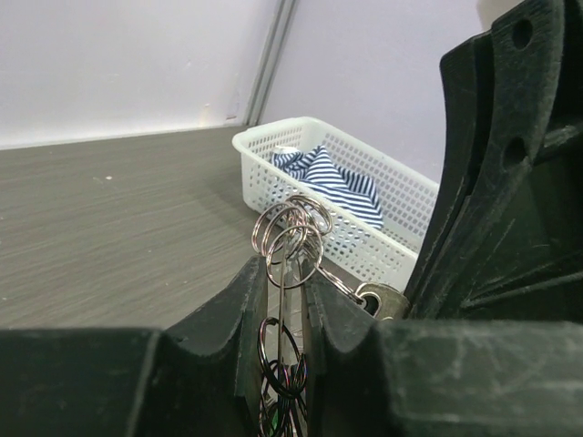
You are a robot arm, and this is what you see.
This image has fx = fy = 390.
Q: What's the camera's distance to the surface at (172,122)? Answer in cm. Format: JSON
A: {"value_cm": 76.6}
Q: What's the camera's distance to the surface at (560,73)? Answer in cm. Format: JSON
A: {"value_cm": 10.7}
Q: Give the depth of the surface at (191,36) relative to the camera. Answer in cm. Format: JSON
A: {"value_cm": 69.1}
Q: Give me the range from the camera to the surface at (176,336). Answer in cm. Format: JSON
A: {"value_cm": 7.6}
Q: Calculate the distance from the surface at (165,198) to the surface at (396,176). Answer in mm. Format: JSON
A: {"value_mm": 393}
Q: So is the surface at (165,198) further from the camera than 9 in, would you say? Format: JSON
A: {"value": true}
